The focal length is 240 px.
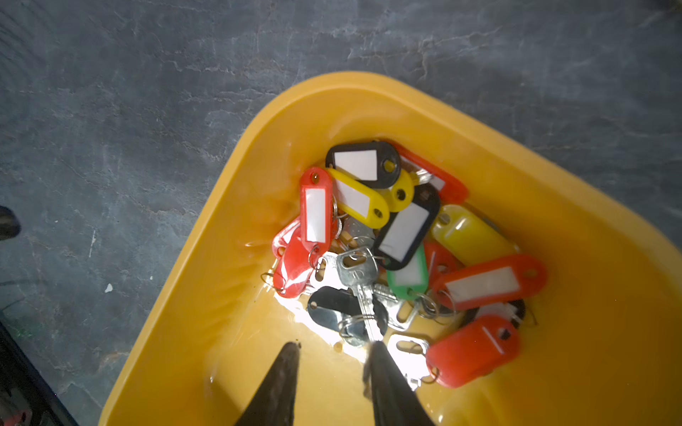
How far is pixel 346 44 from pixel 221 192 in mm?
120

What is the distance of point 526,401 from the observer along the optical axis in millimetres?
107

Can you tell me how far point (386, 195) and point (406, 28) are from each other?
9.7cm

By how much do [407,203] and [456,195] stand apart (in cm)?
2.4

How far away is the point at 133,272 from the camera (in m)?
0.211

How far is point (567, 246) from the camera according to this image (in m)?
0.088

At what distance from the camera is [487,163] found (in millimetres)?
81

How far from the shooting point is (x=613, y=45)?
0.377ft

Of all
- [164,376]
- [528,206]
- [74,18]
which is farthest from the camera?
[74,18]

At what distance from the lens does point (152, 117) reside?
0.204 metres

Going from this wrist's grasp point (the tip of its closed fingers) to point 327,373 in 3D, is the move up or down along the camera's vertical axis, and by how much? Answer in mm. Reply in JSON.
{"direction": "down", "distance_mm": 48}

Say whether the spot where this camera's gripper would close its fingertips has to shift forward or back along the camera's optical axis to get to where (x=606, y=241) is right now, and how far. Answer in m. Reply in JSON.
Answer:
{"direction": "back", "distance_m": 0.025}

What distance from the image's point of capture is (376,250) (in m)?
0.135

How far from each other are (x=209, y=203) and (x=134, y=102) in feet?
0.597

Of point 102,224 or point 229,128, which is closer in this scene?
point 229,128

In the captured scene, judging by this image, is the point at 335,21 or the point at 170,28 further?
the point at 170,28

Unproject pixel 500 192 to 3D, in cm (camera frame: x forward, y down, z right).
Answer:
(9.4, -0.7, 6.6)

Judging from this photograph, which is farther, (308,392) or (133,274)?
(133,274)

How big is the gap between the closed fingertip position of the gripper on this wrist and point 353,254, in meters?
0.056

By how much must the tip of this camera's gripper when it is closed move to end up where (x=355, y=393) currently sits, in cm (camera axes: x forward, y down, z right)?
(5.4, 5.5, 1.3)

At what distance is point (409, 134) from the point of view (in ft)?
0.330

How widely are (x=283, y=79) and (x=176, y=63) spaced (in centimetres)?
10.3

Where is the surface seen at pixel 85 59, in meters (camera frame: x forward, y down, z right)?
(0.230, -0.137, -0.241)

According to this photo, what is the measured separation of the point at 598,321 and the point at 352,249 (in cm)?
10.2

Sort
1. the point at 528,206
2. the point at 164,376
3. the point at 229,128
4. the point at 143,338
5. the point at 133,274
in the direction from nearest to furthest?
the point at 528,206 → the point at 143,338 → the point at 164,376 → the point at 229,128 → the point at 133,274

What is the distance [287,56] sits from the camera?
0.547 ft

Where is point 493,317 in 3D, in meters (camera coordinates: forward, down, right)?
(0.122, 0.050, 0.081)
